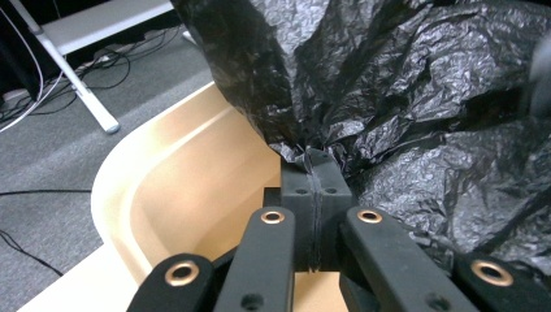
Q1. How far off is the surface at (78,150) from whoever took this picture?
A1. 53 inches.

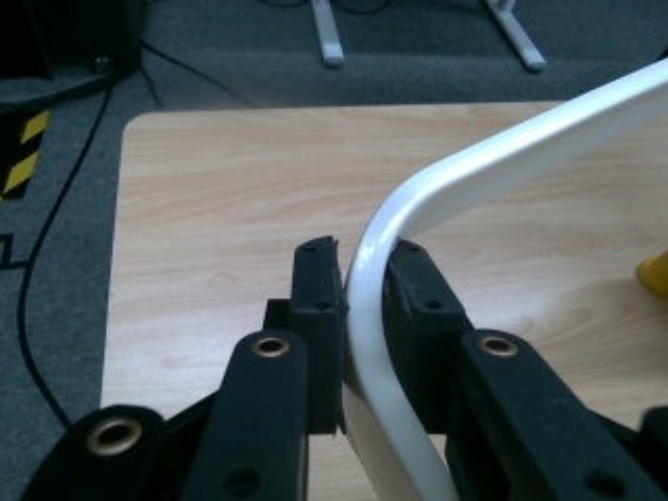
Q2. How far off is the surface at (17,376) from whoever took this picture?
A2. 33 inches.

